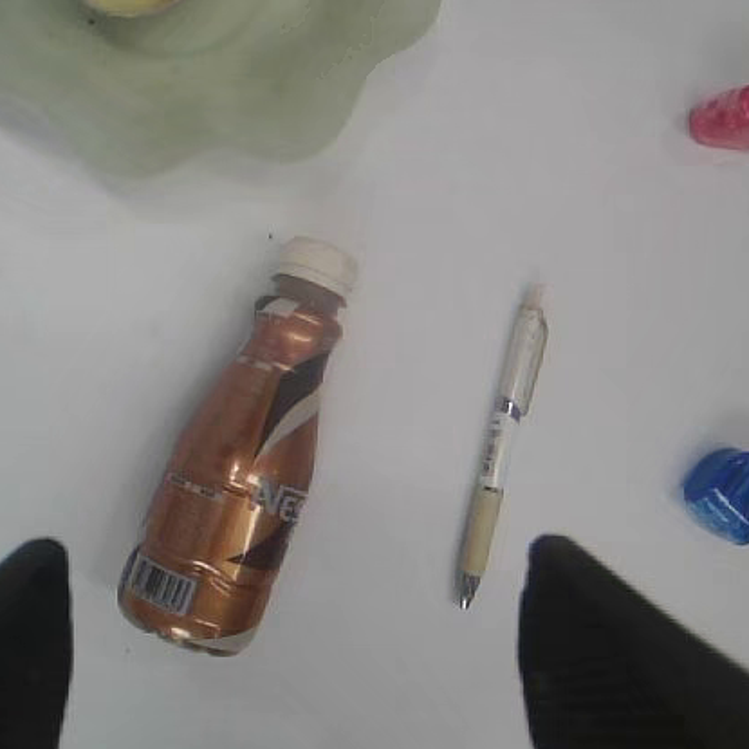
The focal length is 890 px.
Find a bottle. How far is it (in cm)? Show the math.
Pixel: (197, 578)
Edges: (173, 641), (334, 247)
Apparent size = sqrt((334 - 173)^2 + (641 - 247)^2) = 426 px
Actual size ≈ 16.3 cm
Depth = focal length * actual size / apparent size = 890 * 16.3 / 426 = 34.1 cm
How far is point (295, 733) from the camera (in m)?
0.390
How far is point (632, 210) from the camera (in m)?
0.415
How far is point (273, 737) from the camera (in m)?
0.389
